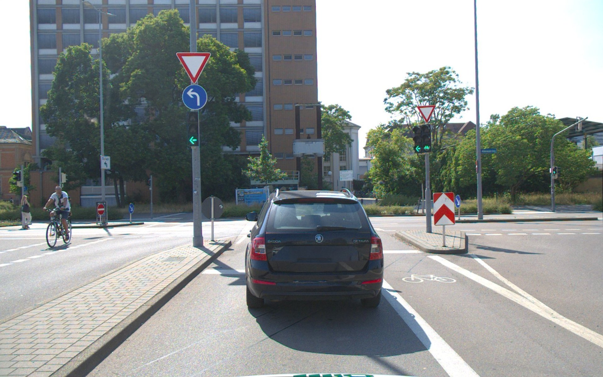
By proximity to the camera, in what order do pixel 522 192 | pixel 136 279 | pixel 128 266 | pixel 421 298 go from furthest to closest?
pixel 522 192 > pixel 128 266 > pixel 136 279 > pixel 421 298

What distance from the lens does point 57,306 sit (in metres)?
6.09

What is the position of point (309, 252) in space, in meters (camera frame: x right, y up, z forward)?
(0.04, -0.70, 5.54)

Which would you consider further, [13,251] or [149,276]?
[13,251]

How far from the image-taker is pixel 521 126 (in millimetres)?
42063

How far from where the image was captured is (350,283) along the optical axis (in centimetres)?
551

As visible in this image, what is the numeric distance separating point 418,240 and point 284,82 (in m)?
67.3

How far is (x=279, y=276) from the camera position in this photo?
18.1 feet

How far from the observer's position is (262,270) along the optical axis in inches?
218

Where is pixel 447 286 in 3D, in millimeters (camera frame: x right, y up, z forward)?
(2206, -1510, 7944)

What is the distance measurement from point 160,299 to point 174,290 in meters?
0.63

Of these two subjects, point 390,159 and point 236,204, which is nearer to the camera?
point 236,204

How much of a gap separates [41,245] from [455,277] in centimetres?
1319

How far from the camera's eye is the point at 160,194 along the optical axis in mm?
62186

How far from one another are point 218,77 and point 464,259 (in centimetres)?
4450

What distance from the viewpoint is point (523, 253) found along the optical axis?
11.7 meters

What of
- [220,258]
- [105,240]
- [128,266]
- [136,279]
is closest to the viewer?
[136,279]

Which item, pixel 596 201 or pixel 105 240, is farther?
pixel 596 201

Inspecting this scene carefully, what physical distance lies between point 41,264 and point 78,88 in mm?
41885

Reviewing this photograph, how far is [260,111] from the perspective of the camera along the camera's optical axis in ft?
257

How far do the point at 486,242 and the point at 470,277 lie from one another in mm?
5693

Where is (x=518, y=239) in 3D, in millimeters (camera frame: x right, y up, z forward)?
(5997, -1459, 14299)

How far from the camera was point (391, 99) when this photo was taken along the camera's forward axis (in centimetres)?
6803
